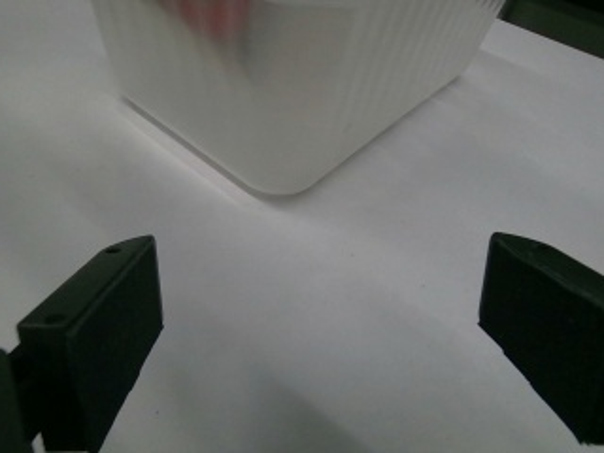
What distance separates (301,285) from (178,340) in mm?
51

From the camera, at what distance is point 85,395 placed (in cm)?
6.3

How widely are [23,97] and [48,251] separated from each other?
10.7cm

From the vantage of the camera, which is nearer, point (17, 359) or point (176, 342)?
point (17, 359)

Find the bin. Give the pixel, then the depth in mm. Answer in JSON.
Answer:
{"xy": [293, 85], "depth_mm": 140}

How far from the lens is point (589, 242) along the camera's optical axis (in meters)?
0.211

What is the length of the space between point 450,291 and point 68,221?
0.524ft

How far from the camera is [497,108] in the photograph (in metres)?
0.284

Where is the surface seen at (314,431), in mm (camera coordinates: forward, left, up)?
(128, -4, -64)

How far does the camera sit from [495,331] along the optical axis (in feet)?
0.316

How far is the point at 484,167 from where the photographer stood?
0.777 ft

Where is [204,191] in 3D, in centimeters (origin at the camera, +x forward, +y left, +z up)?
(18.6, 4.5, 1.6)

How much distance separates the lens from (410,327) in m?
0.159

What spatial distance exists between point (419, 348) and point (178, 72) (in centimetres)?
14.4

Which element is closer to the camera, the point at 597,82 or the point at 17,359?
the point at 17,359

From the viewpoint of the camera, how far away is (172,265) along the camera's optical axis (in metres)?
0.158

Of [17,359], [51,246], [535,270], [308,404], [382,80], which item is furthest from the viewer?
[382,80]

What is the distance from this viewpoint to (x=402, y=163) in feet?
0.739
